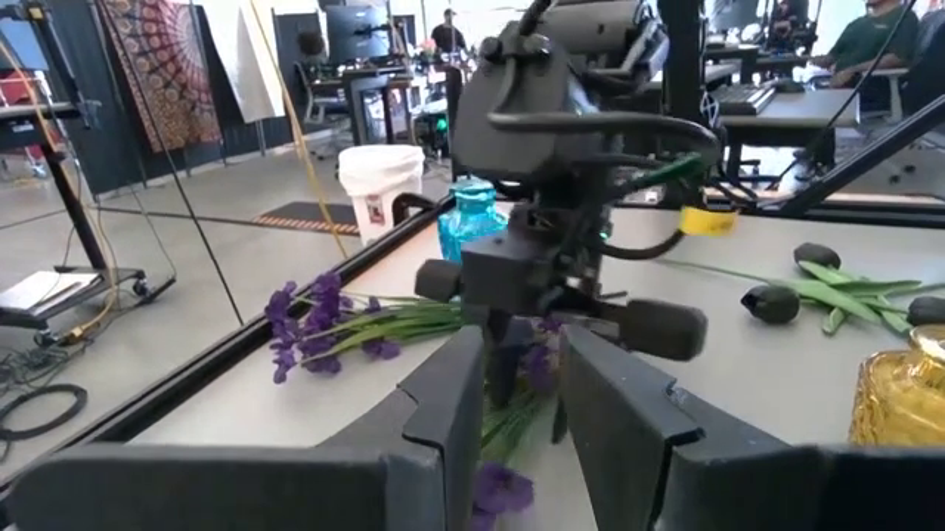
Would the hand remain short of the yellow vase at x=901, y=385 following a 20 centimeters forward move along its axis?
Nope
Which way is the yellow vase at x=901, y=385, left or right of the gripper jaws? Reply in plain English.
For alignment with the yellow vase at x=901, y=385, the direction of travel is right.
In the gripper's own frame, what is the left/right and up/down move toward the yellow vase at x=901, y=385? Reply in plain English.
To center the yellow vase at x=901, y=385 on the tool axis, the gripper moves 20.1 centimeters to the right and 7.9 centimeters down.
